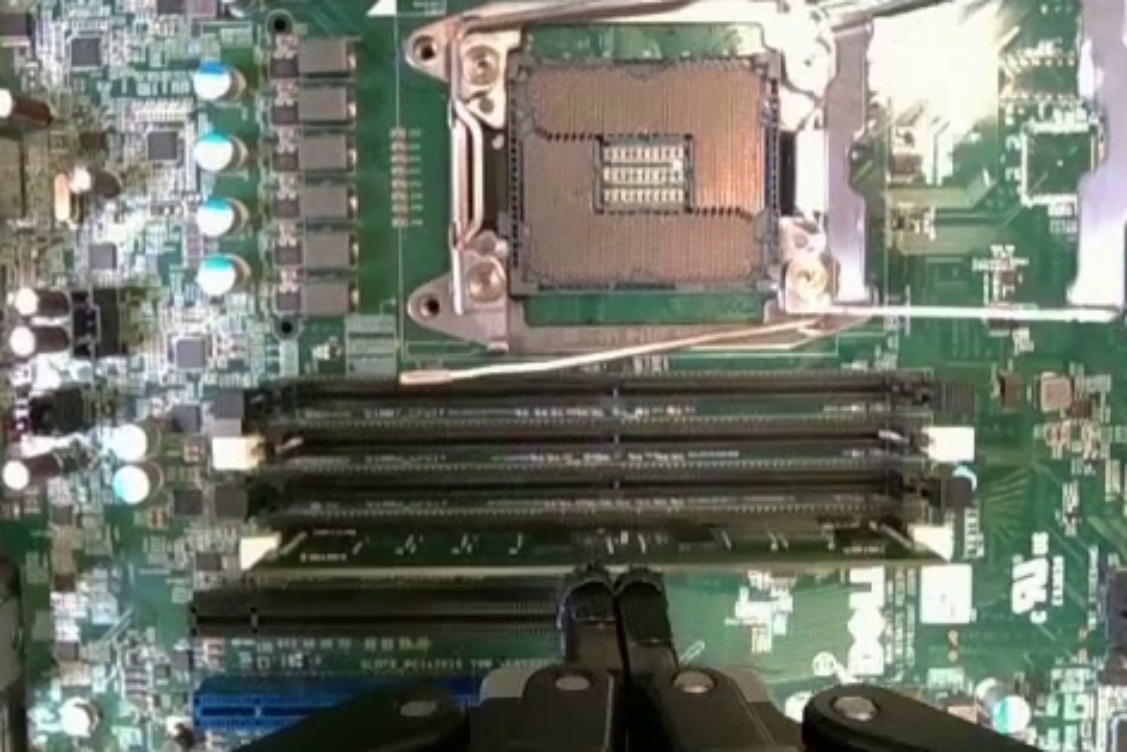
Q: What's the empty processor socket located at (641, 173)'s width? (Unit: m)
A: 0.056
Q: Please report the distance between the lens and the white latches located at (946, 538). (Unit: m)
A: 0.193
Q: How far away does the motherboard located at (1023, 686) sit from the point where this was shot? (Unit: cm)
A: 21.3
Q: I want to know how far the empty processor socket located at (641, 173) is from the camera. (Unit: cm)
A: 20.6
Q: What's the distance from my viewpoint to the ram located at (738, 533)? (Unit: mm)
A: 204
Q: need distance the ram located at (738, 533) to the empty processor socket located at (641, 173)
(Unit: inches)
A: 3.2
